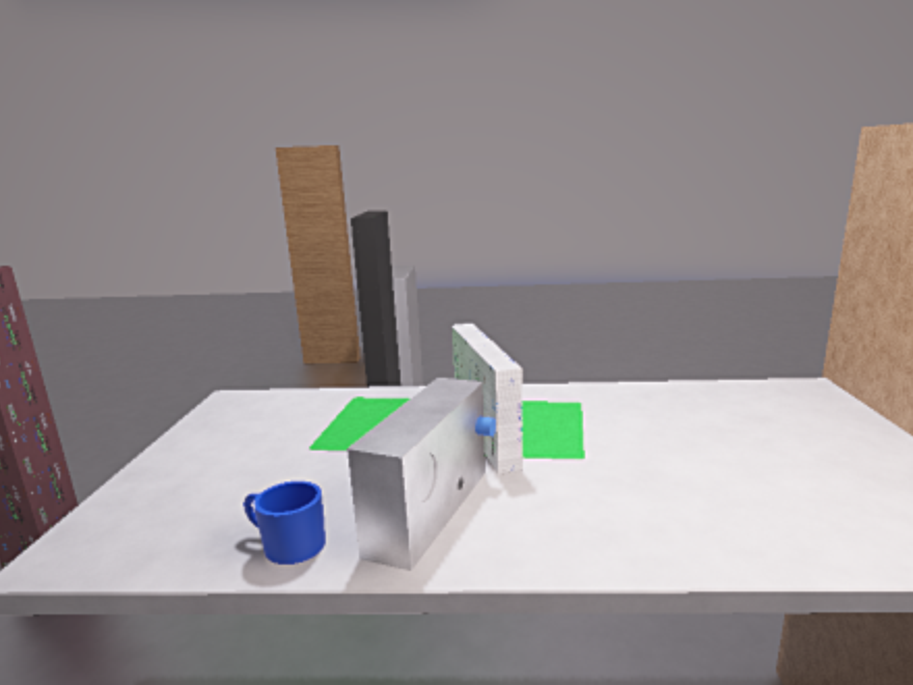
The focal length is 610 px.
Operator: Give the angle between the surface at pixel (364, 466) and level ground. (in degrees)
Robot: 90
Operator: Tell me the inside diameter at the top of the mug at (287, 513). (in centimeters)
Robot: 6
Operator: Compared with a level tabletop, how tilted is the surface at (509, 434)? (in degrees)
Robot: 90
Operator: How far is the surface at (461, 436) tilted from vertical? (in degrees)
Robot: 0
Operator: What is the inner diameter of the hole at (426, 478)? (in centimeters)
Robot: 5
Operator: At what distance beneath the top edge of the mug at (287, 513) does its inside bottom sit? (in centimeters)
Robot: 6
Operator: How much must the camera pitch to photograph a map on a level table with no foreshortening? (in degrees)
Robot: 73
